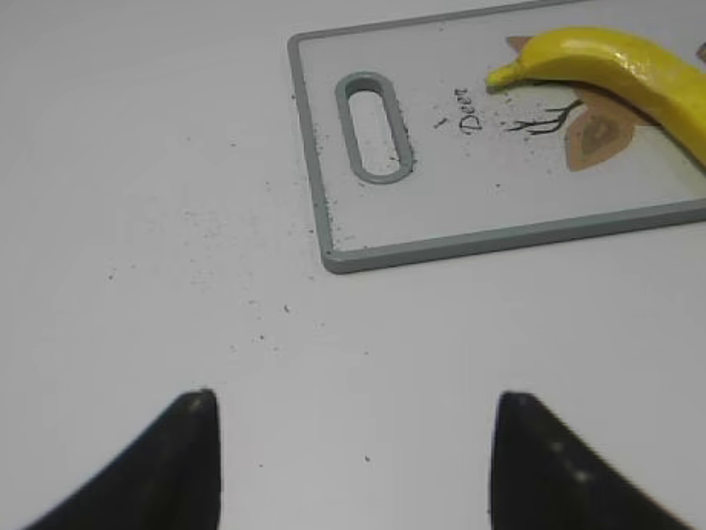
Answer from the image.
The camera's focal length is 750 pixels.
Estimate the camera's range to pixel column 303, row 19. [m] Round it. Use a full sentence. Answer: Pixel column 303, row 19 lies at roughly 0.58 m from the camera.
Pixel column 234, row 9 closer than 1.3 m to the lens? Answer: yes
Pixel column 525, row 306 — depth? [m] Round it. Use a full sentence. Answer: Measured from the camera, pixel column 525, row 306 is 0.41 m away.
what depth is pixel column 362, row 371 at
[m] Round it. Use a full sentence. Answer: Relative to the camera, pixel column 362, row 371 sits at a depth of 0.39 m.
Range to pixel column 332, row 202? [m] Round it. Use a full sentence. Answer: From the look of it, pixel column 332, row 202 is 0.45 m from the camera.
